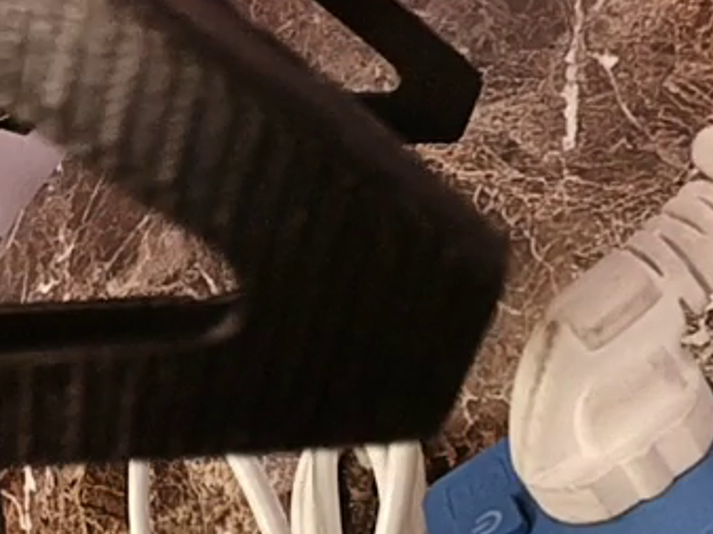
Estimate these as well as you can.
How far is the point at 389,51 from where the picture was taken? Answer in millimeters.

The distance from the camera to the point at 389,51 is 128 mm.

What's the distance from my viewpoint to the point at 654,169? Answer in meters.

The point at 654,169 has a depth from the camera of 0.212 m.

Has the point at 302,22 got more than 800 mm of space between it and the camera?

Nope.

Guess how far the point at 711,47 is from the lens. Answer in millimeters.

The range from the camera to the point at 711,47 is 221 mm.

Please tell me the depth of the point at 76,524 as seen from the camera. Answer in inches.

The estimated depth of the point at 76,524 from the camera is 11.9 in.

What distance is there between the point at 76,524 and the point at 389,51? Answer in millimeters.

The vector from the point at 76,524 to the point at 389,51 has a length of 269 mm.

